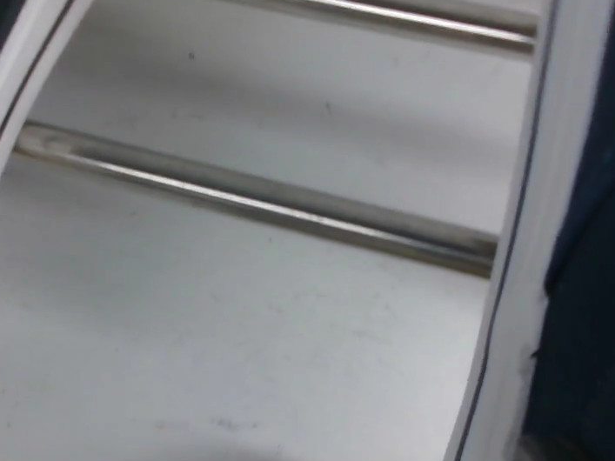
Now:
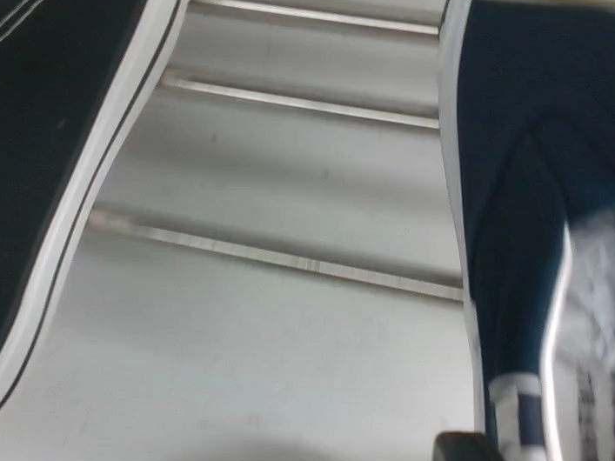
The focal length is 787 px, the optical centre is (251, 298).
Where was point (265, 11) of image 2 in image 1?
out of view
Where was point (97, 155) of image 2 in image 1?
[29, 52]
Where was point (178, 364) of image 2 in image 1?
[132, 344]
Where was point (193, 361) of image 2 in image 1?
[150, 340]
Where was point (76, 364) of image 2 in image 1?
[4, 338]
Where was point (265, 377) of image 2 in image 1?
[239, 363]
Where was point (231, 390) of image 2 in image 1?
[196, 378]
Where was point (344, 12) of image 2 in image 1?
out of view
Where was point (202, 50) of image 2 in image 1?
out of view
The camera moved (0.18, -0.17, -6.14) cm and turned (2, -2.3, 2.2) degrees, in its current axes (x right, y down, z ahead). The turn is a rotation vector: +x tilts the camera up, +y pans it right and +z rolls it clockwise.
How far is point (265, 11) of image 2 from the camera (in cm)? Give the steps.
Match in image 1: out of view, so can't triangulate
Depth ≈ 36.6 cm
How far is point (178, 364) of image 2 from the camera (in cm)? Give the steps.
Match in image 1: (132, 344)
Lens distortion: small
With the camera's turn undone = (132, 344) rotated by (-2, 2.3, -2.2) degrees = (166, 375)
Parallax in x = 166 − 178 = -12 px
Pixels from centre = 166 − 251 = -85 px
Depth = (focal length × move right − pixels from centre × move ahead) / parallax = (787 × 0.18 − (-85) × (-6.14)) / (-12) = (141.66 − 521.9) / (-12) = -380.24 / (-12) = 31.7 cm
